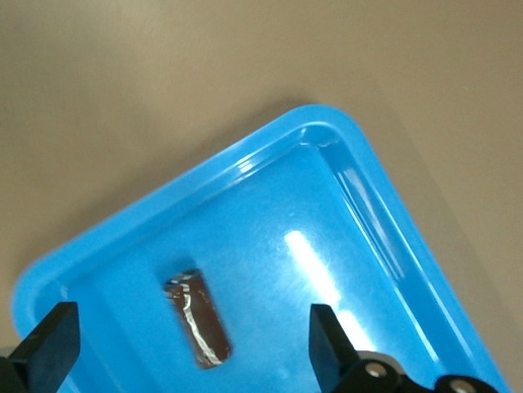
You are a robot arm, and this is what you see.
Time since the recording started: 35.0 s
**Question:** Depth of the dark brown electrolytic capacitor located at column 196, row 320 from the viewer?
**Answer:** 26.9 centimeters

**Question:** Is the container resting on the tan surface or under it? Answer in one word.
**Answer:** On

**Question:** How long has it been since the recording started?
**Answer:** 35.0 s

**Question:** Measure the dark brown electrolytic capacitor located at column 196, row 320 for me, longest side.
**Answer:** 6.7 centimeters

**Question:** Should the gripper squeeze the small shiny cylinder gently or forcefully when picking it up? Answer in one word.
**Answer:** Gently

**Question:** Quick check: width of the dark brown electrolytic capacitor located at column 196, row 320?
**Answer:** 2.4 centimeters

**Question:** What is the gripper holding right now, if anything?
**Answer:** Nothing, it's empty

